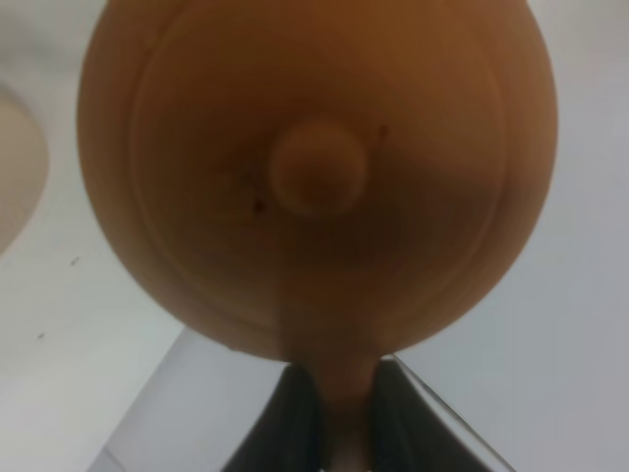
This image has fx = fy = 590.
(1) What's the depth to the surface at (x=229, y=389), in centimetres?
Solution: 59.9 centimetres
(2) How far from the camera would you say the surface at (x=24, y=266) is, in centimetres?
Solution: 27.4 centimetres
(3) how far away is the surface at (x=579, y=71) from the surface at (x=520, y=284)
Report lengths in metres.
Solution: 0.152 metres
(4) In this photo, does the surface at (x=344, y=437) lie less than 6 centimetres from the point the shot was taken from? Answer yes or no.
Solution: No
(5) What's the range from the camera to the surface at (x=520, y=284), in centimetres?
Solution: 43.9 centimetres
